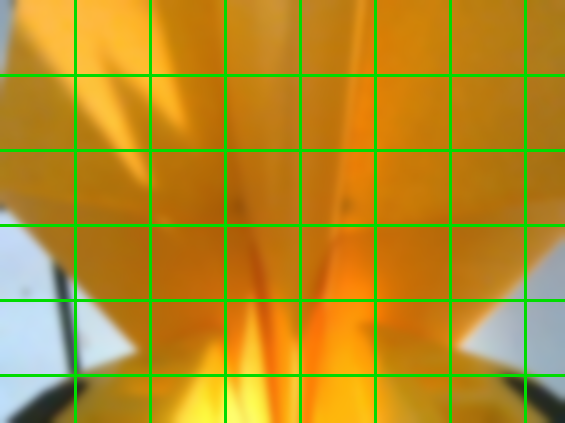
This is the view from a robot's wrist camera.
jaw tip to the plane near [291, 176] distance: 45 mm
